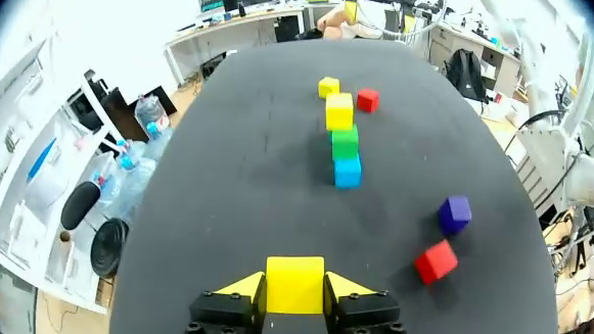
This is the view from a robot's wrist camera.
How wide is the blue cube at pixel (x=349, y=168), so I know how far to open the claw?
1: 70 millimetres 2: 32 millimetres
Answer: 2: 32 millimetres
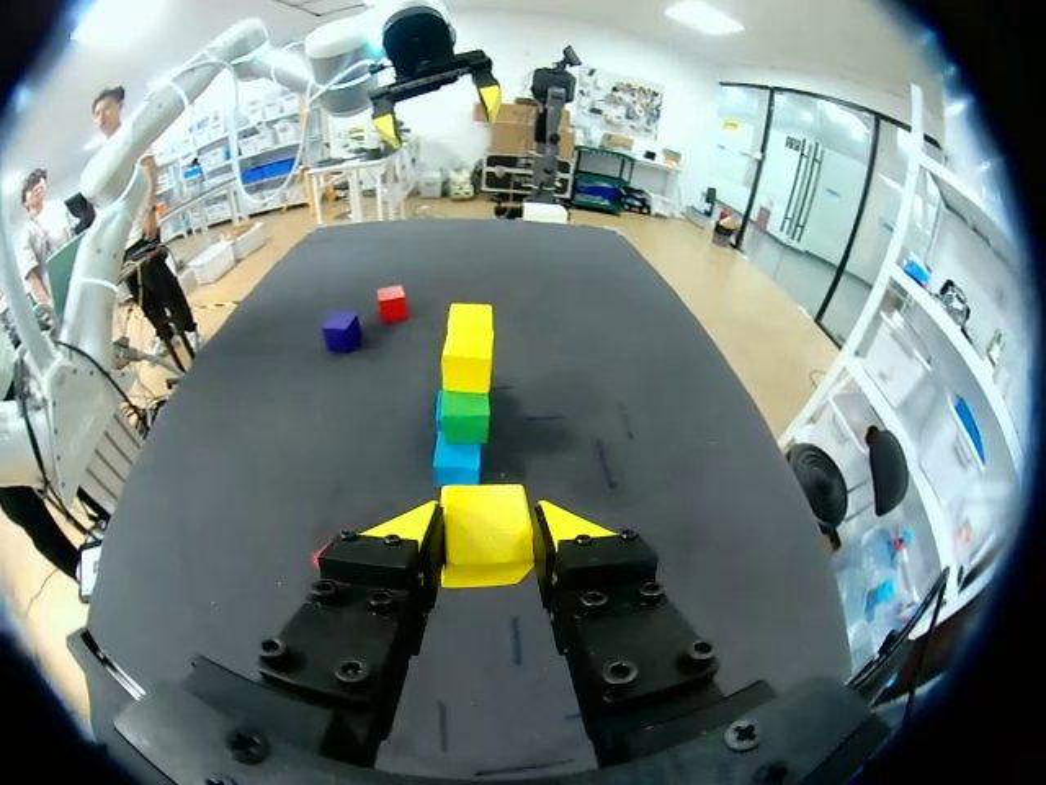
How wide is the yellow cube at pixel (x=466, y=350), so I know how far to open the claw?
1: 31 millimetres 2: 21 millimetres
Answer: 1: 31 millimetres
